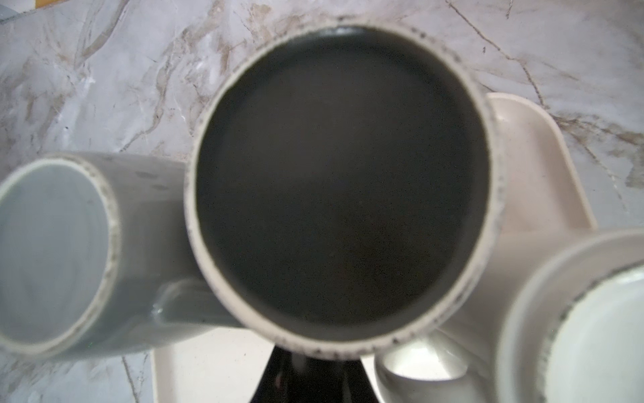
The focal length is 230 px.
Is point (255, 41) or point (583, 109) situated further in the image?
point (255, 41)

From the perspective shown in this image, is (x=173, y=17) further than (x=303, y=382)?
Yes

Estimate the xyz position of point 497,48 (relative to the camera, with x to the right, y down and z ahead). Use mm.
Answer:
(120, -101, 150)

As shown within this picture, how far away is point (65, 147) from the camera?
0.199 m

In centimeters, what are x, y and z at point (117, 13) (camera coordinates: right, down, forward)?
(-18.6, -17.0, 20.9)

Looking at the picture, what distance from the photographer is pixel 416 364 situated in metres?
0.132

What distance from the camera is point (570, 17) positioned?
145 mm

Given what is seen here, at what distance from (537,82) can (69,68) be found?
0.380m

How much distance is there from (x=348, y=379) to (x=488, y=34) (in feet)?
0.686

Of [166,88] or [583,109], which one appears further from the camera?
[166,88]

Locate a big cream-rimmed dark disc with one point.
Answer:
(341, 188)

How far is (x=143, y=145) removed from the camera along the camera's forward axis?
0.611 ft

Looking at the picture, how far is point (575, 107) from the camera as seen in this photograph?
0.452 ft

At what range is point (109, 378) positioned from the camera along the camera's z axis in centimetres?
16.6

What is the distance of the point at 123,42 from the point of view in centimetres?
20.3

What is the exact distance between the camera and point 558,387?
5.7 cm

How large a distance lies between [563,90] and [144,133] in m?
0.300

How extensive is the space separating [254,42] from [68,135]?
0.183m
